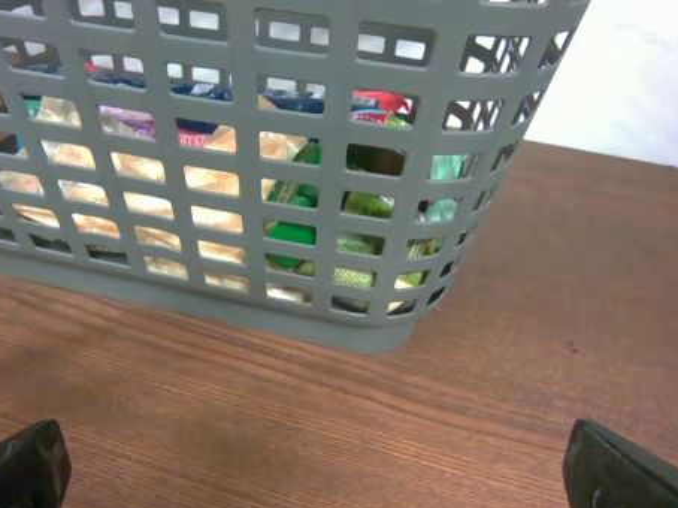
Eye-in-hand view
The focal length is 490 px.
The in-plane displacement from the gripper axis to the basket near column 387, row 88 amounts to 2 cm to the right and 6 cm up.
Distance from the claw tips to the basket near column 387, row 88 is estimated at 13 cm.
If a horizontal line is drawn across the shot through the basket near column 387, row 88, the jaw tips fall below it.
